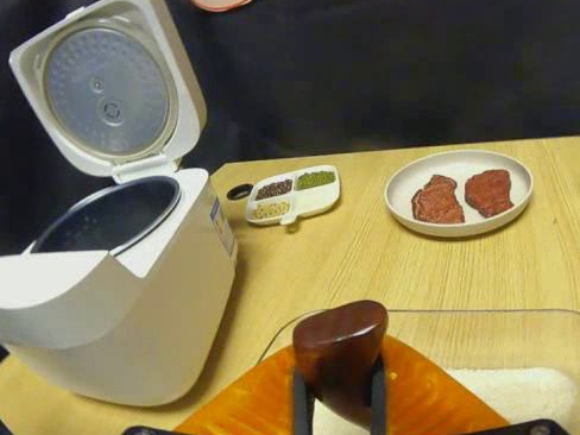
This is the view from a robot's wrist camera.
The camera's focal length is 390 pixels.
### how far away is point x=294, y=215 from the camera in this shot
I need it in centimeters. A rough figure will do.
58 centimeters, roughly.

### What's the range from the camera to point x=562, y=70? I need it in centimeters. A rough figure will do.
Maybe 52 centimeters.

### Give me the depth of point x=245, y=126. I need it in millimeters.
Maybe 996 millimeters.

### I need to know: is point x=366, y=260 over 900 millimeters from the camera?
Nope.

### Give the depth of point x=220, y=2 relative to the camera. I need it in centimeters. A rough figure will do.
Roughly 77 centimeters from the viewpoint.

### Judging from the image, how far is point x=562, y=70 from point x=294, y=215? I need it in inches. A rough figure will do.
Somewhere around 23 inches.

